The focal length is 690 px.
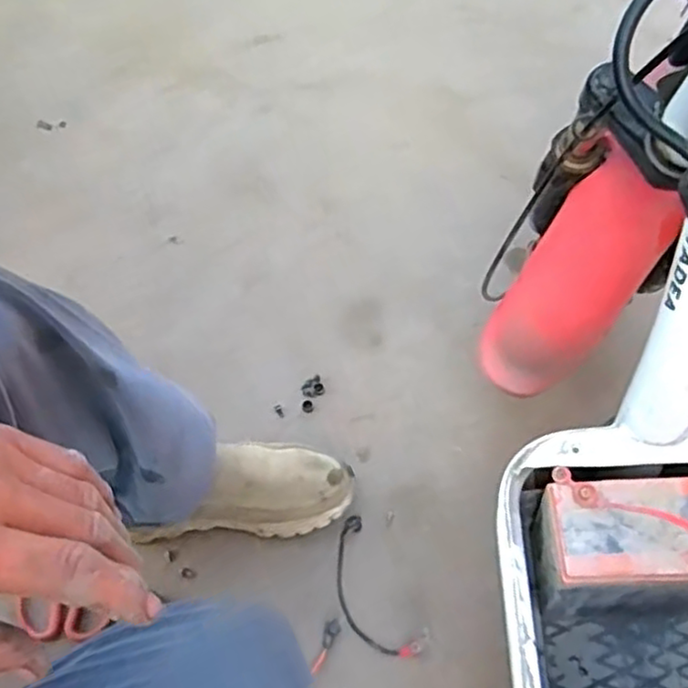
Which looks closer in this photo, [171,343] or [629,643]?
[629,643]

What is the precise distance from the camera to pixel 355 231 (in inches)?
38.80

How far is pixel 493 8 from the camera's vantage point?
1.263 metres

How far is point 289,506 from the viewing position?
730 millimetres

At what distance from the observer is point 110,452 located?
54.5 cm

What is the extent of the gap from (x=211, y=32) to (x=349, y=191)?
0.430m

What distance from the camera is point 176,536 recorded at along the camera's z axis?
77.1cm

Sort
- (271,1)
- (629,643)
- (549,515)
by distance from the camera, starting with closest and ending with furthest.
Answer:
1. (549,515)
2. (629,643)
3. (271,1)

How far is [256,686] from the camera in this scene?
47.7cm

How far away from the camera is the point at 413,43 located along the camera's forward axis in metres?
1.218

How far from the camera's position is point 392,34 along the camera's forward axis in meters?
1.217

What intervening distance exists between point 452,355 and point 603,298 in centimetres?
27.9

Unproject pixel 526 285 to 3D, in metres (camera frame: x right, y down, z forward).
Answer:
(0.175, -0.057, 0.660)

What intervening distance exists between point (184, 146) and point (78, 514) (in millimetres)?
857

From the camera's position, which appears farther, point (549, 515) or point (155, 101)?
point (155, 101)

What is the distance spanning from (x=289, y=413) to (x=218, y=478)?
0.551 feet

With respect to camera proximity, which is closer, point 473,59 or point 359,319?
point 359,319

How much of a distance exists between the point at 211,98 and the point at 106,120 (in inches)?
6.75

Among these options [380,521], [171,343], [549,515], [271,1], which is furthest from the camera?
[271,1]

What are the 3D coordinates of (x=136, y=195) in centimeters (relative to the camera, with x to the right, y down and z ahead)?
(-30.4, -21.7, 100.5)

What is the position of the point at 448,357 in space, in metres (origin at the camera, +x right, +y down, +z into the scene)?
(0.133, 0.017, 0.874)

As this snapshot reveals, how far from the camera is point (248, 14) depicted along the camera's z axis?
121.4 cm

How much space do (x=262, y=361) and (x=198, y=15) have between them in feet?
2.276
